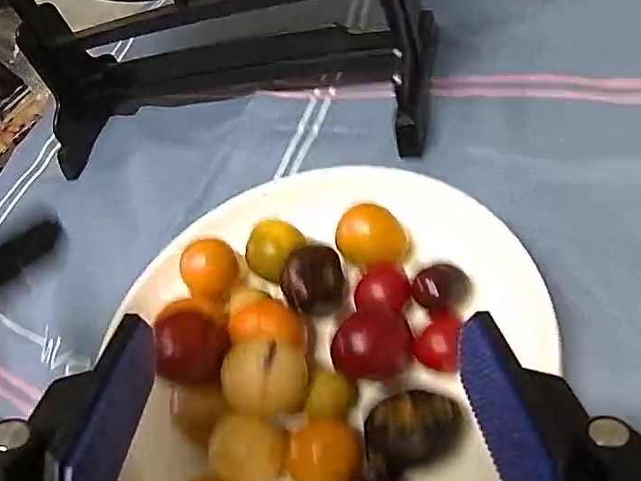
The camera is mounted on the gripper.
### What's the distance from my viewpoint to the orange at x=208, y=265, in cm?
32.2 cm

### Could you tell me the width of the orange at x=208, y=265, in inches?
1.4 in

